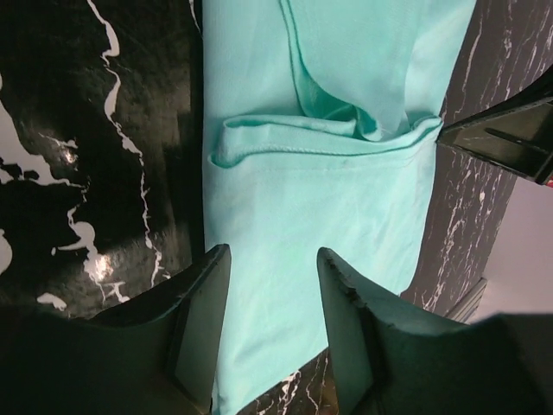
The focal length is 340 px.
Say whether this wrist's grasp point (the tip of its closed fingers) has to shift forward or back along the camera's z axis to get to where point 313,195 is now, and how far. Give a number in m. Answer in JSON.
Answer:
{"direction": "forward", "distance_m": 0.042}

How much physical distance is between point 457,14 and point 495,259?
67.3cm

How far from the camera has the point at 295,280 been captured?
0.221 metres

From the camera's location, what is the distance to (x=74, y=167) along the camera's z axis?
0.394 ft

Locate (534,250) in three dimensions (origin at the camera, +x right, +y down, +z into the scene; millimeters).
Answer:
(519, 80, 674)

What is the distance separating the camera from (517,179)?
24.88 inches

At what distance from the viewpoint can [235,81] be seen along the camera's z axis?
0.461ft

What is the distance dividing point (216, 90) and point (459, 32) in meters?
0.207

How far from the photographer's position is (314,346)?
0.267 meters

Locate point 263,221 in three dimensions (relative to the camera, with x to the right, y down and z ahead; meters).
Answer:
(-0.007, 0.006, 0.175)

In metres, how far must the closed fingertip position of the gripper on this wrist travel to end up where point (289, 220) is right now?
0.042

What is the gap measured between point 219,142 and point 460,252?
0.495m

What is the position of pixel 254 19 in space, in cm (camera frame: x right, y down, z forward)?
(-1.0, -7.8, 13.7)

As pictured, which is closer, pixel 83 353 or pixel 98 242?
pixel 83 353

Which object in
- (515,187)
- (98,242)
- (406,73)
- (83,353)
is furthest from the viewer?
(515,187)

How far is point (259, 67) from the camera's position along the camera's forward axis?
0.145 meters

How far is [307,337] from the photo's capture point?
0.255 m

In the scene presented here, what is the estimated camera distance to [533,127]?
265 millimetres

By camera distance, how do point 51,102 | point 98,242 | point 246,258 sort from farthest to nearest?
point 246,258
point 98,242
point 51,102

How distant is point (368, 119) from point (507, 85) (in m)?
0.335

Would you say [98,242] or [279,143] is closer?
[98,242]

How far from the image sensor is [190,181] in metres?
0.154

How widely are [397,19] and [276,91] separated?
94 mm

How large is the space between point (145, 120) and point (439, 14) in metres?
0.198

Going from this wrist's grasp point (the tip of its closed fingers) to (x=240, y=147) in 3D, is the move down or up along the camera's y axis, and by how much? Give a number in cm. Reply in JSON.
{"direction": "up", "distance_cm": 4.6}

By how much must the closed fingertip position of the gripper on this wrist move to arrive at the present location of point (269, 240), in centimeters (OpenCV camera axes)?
(-0.3, -0.3, 3.5)

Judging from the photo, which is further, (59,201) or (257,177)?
(257,177)
